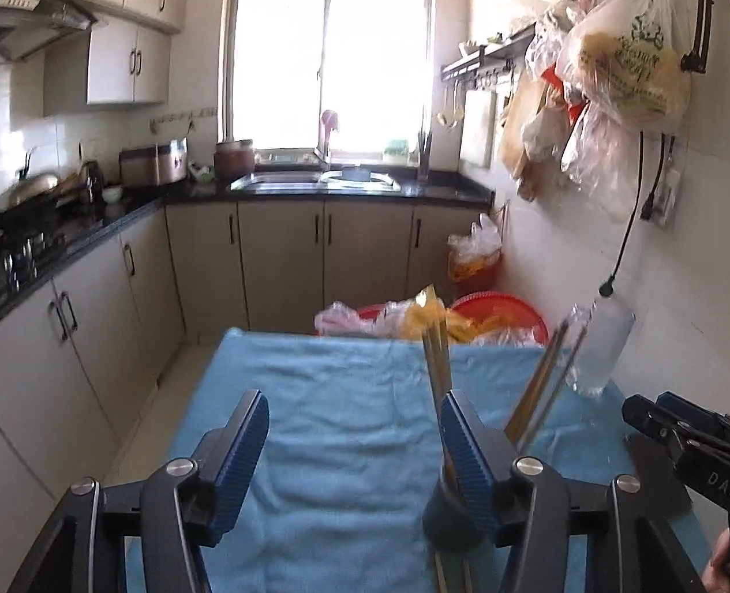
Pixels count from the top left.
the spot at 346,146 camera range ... 74.5 inches
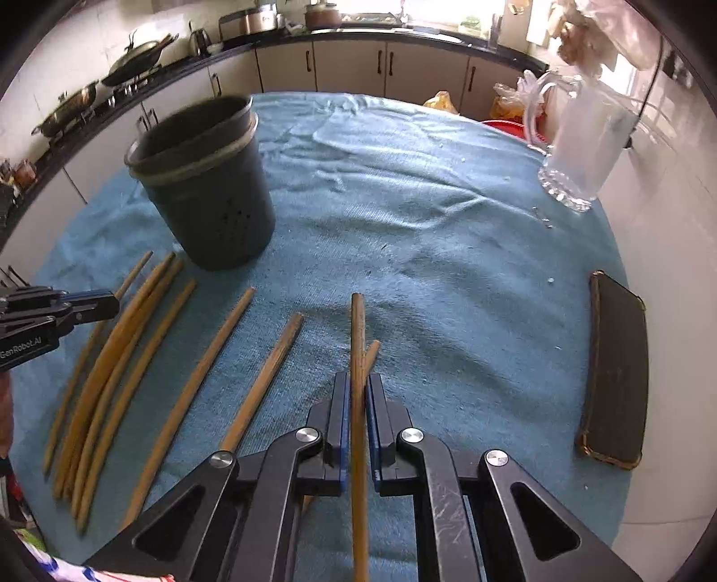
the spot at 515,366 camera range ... 5.7 inches
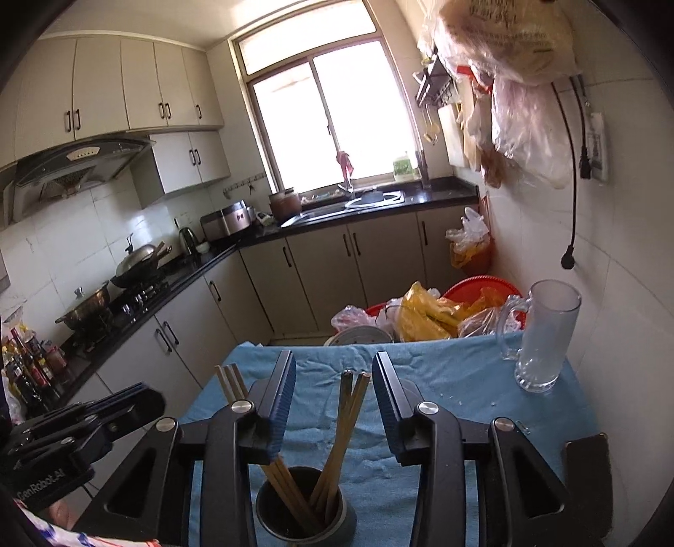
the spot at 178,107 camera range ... 46.2 inches
